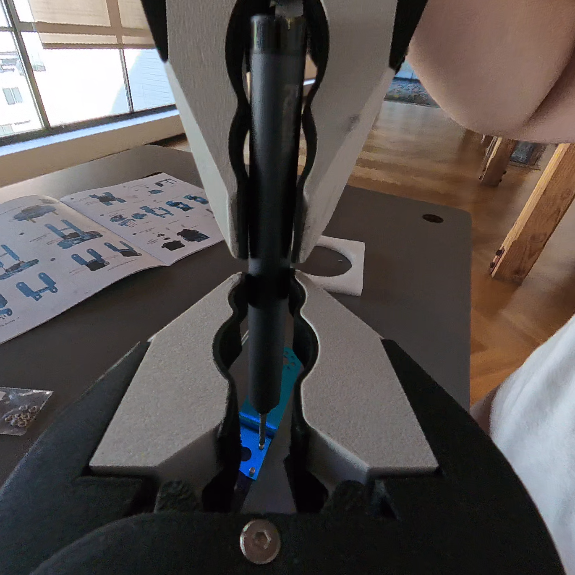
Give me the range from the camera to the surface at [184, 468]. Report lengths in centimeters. ~6.4cm
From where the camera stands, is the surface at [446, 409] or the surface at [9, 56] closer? the surface at [446, 409]
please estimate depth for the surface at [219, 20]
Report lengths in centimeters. ~10.1cm
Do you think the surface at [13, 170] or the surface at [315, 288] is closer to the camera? the surface at [315, 288]
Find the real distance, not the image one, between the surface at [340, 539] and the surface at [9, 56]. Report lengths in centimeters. ~442.1cm
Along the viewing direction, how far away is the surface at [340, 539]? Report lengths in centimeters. ~4.9cm
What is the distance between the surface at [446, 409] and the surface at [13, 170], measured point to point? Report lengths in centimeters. ~400.6cm
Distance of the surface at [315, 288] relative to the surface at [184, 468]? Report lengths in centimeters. ~7.3cm
